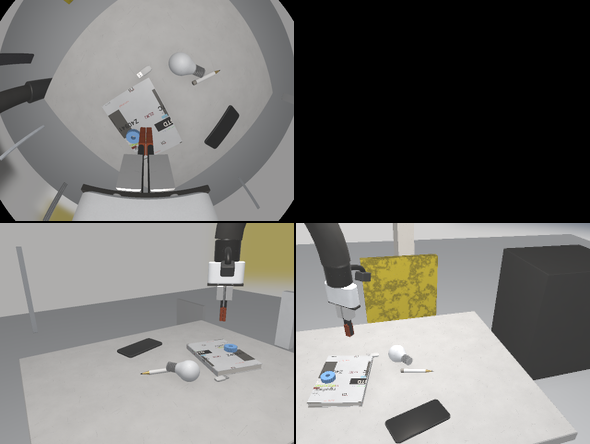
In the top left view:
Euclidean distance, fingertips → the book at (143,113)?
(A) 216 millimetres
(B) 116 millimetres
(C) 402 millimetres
B
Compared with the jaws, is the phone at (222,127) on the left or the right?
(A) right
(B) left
A
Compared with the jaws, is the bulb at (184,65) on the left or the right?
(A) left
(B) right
B
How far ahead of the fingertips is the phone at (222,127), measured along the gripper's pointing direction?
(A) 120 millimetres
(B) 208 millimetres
A
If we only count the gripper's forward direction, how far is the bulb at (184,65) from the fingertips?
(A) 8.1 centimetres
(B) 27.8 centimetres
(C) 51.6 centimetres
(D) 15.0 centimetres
A
